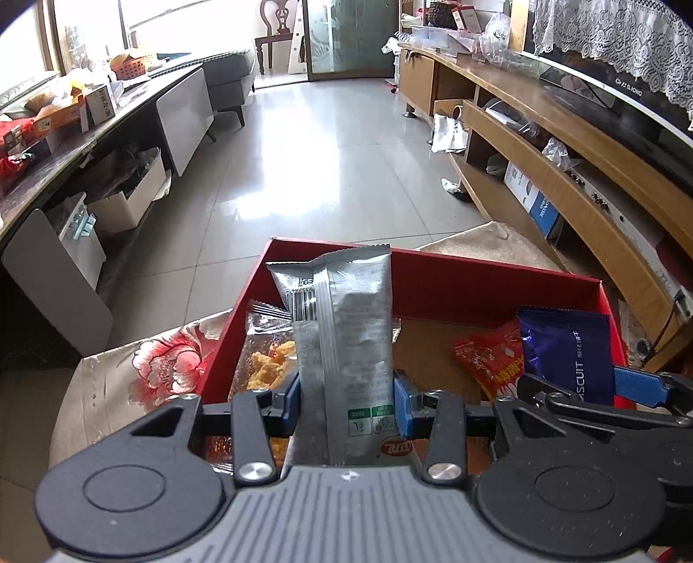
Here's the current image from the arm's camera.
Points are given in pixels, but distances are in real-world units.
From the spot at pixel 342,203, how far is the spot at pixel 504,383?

My estimate is 29.7 inches.

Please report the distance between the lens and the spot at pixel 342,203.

It's 34.5 inches away.

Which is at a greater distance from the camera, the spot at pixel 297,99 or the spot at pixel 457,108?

My answer is the spot at pixel 297,99.

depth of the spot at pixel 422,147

Looks like 44.4 inches.

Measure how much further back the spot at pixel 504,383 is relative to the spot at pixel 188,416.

by 5.3 inches

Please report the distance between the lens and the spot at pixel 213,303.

I'd estimate 25.4 inches.

